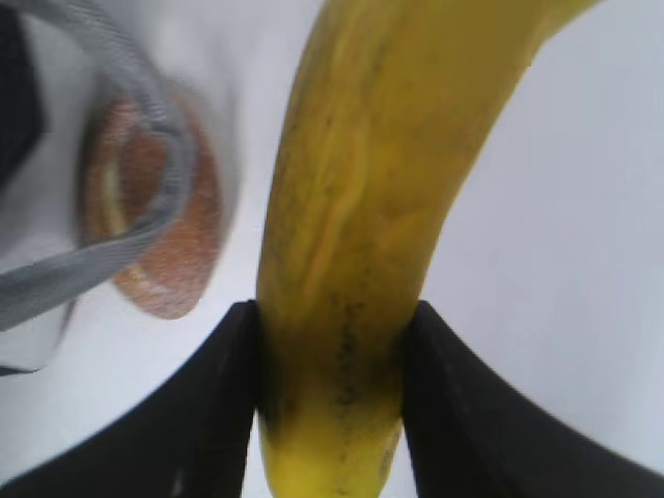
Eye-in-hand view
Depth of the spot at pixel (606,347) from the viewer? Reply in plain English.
Relative to the camera, the spot at pixel (606,347) sits at a depth of 30.7 centimeters.

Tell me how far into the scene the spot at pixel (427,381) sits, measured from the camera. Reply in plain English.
The range from the camera to the spot at pixel (427,381) is 9.3 centimeters.

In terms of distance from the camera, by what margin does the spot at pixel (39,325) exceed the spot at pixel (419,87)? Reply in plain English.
The spot at pixel (39,325) is more remote from the camera than the spot at pixel (419,87) by 19.9 centimeters.

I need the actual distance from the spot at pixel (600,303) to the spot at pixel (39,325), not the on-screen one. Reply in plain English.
A straight line from the spot at pixel (600,303) to the spot at pixel (39,325) would be 31.7 centimeters long.

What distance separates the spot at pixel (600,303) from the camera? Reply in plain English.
The z-distance from the camera to the spot at pixel (600,303) is 30.4 centimeters.

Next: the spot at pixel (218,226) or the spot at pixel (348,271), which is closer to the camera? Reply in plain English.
In this photo, of the spot at pixel (218,226) and the spot at pixel (348,271), the one closer to the camera is the spot at pixel (348,271).

